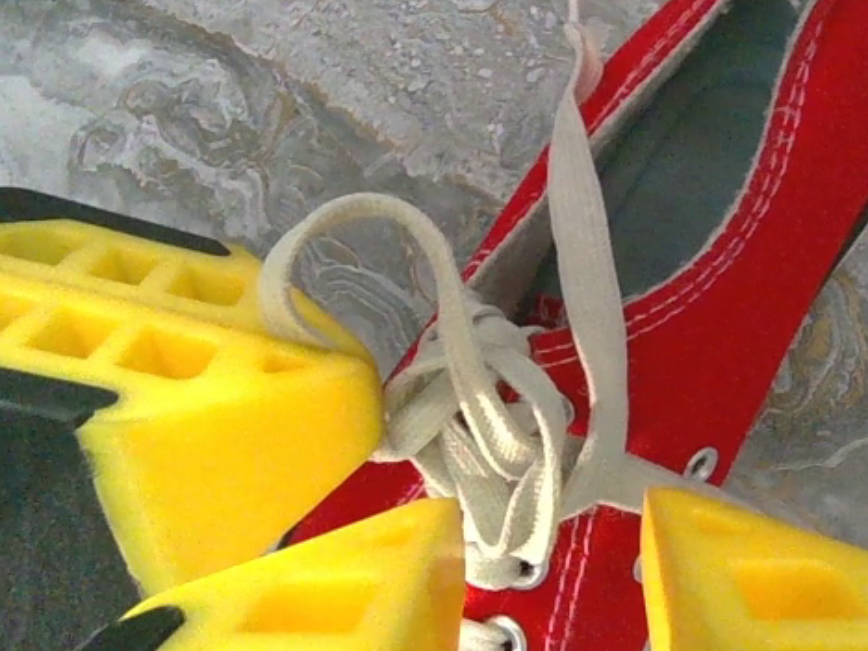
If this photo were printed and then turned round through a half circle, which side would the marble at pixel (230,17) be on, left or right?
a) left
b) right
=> b) right
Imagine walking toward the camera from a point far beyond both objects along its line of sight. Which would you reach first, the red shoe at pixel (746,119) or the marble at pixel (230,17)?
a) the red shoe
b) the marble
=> b) the marble
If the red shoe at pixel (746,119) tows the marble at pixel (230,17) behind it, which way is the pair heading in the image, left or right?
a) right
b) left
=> a) right
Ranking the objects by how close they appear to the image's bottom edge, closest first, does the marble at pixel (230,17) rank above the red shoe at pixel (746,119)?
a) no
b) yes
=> a) no
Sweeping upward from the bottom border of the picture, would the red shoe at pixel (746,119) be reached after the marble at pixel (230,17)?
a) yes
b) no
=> b) no
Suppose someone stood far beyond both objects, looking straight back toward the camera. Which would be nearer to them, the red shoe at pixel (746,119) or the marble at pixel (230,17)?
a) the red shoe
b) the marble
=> b) the marble
